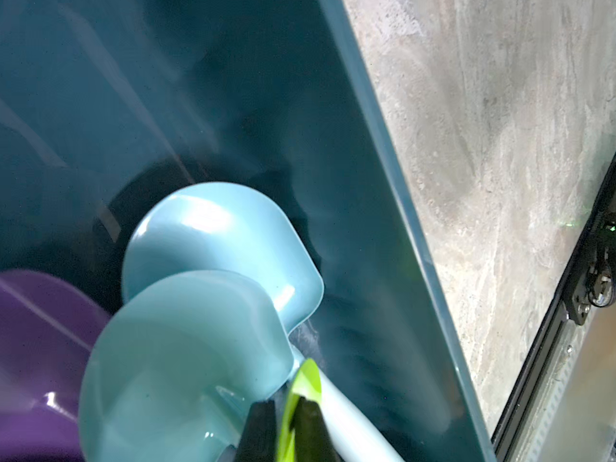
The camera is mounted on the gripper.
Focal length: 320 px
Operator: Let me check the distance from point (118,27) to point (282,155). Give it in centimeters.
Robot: 6.4 centimeters
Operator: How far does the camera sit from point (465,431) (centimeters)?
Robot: 15.5 centimeters
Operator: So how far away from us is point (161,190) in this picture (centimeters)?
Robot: 11.4 centimeters
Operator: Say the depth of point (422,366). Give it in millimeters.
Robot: 145 millimeters
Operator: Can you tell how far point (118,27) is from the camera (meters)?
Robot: 0.098 meters
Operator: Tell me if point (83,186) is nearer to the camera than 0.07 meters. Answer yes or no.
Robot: No
